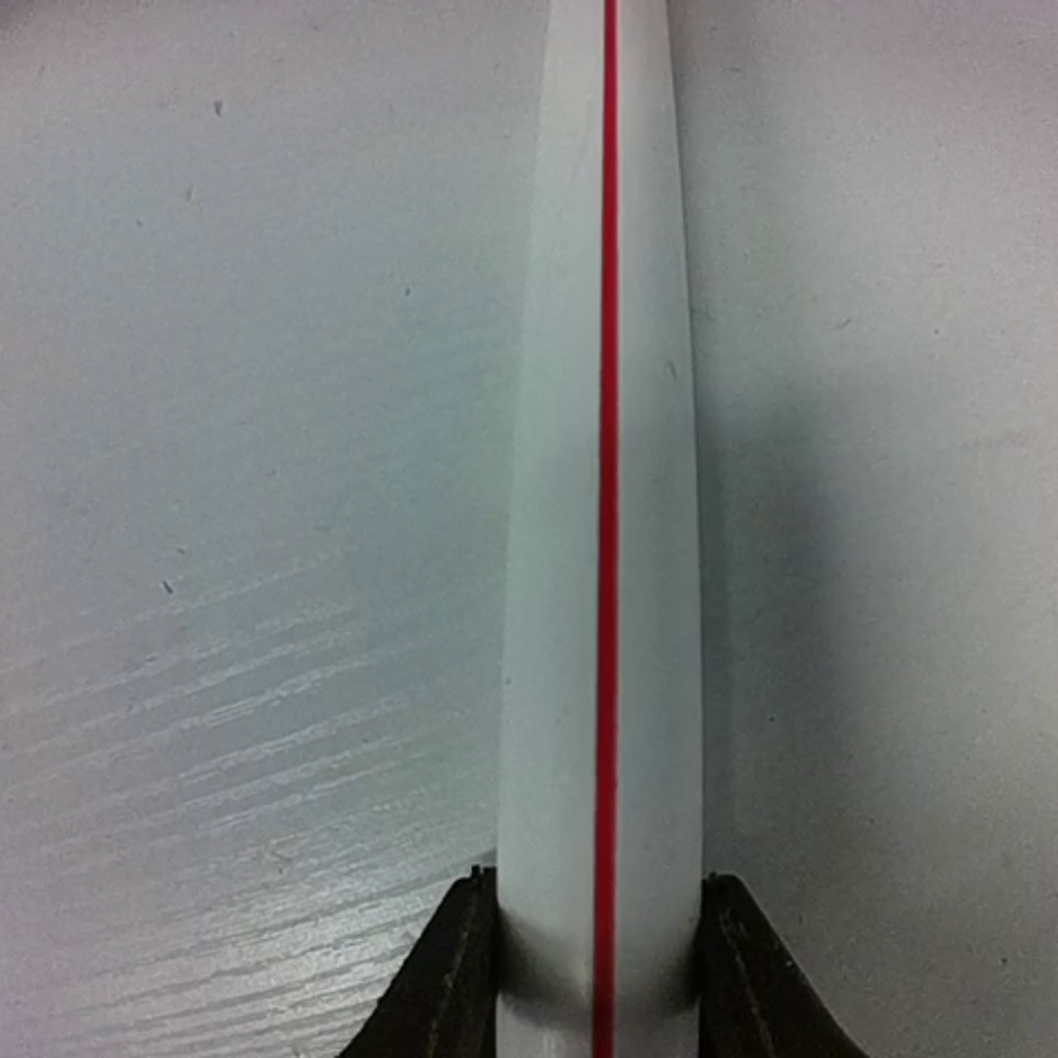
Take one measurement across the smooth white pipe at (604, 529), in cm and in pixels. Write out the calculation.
Actual size ~ 2.6 cm
Edges: (510, 529), (695, 529)
Size in the image = 695 - 510 = 185 px
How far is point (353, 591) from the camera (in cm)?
10.4
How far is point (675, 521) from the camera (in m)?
0.11
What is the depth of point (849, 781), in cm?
9.9
